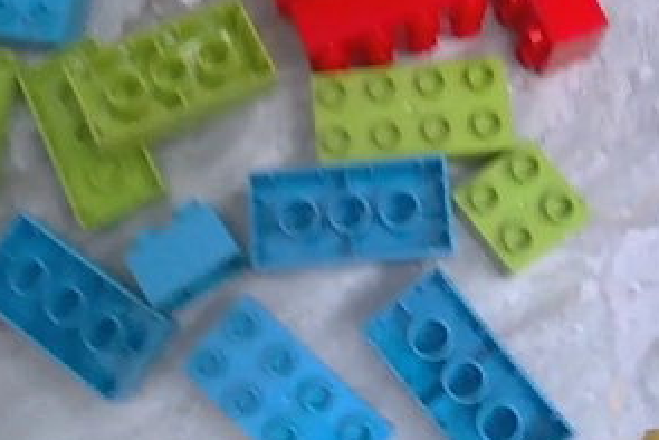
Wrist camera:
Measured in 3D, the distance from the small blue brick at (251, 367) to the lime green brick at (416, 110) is 9.8 cm.
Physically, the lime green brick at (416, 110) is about 6.3 cm in length.
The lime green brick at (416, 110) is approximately 3.0 cm in width.
